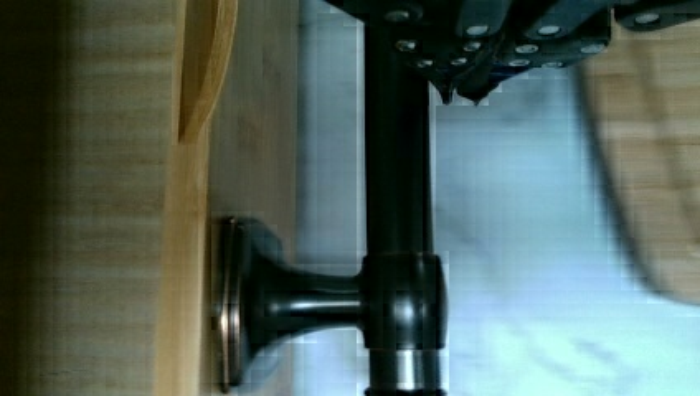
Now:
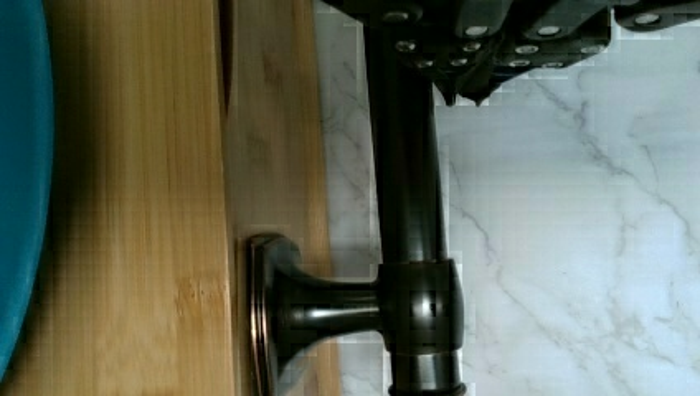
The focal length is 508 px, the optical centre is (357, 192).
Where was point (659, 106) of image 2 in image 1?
[465, 148]
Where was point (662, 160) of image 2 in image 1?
[464, 200]
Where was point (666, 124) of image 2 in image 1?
[470, 166]
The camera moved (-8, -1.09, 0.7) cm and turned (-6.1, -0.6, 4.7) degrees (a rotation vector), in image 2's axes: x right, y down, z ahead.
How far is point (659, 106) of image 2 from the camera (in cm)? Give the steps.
Same point in image 1: (465, 148)
Lens distortion: small
Without the rotation = (465, 148) rotated by (6.1, 0.6, -4.7) degrees = (466, 84)
Shift in x = 466 - 659 = -193 px
Pixels from centre = 466 - 357 = 109 px
Depth = (focal length * move right - pixels from centre * move ahead) / shift = (508 * (-8) - 109 * 0.7) / (-193) = (-4064 - 76.3) / (-193) = -4140.3 / (-193) = 21.5 cm
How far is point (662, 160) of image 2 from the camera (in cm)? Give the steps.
Same point in image 1: (464, 200)
Lens distortion: small
Without the rotation = (464, 200) rotated by (6.1, 0.6, -4.7) degrees = (468, 137)
Shift in x = 468 - 662 = -194 px
Pixels from centre = 468 - 357 = 111 px
Depth = (focal length * move right - pixels from centre * move ahead) / shift = (508 * (-8) - 111 * 0.7) / (-194) = (-4064 - 77.7) / (-194) = -4141.7 / (-194) = 21.3 cm
